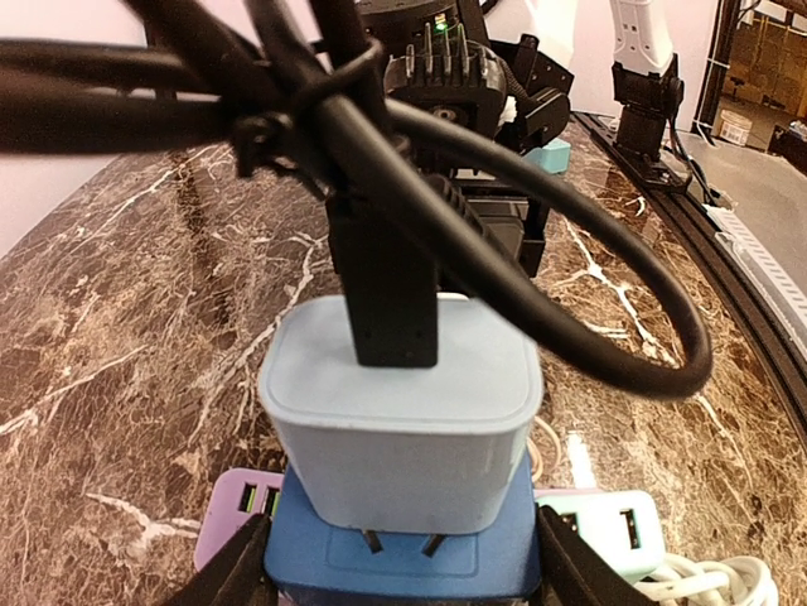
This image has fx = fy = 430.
Must the jaws be moved left so they line up with the blue cube socket seen at [323, 564]? (Y/N) Answer: Y
